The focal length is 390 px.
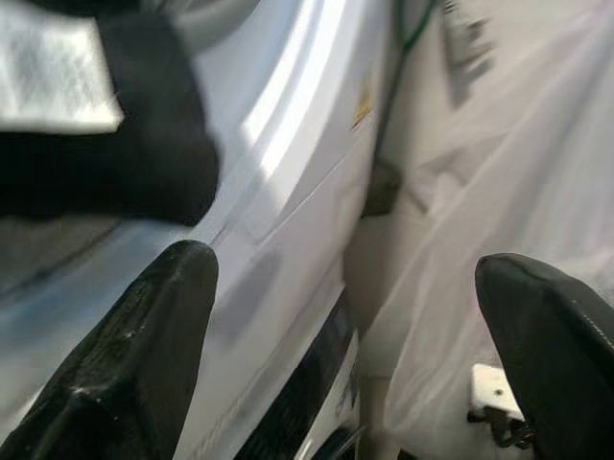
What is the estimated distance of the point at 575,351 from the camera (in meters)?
0.069

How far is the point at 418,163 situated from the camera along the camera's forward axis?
17.41 inches

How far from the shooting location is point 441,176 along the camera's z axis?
1.427 ft

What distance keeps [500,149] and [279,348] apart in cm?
26.8

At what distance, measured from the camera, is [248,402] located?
269 millimetres

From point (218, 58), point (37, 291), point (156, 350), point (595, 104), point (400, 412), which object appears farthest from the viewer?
point (400, 412)

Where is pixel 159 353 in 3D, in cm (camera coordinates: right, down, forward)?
(-2.5, 2.1, 6.6)

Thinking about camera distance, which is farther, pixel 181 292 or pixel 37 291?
pixel 37 291

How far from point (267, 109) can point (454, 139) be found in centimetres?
28.5

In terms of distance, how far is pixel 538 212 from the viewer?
0.364 m

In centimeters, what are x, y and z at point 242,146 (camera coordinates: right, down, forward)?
(-3.2, -3.8, 18.1)

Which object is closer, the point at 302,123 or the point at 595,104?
the point at 302,123

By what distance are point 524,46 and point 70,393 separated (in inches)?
16.07

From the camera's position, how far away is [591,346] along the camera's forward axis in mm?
65

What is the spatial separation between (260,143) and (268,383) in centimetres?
18.5

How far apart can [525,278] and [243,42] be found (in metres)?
0.170

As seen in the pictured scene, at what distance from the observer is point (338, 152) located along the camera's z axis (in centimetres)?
24.8

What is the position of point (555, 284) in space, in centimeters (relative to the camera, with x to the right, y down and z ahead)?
(4.8, 1.1, 7.5)

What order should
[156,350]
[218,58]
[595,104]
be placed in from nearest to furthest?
[156,350]
[218,58]
[595,104]

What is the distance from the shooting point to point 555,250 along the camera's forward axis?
374mm

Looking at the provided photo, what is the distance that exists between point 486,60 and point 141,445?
1.329ft

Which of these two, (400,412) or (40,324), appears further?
(400,412)

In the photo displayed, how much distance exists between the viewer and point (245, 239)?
191 mm
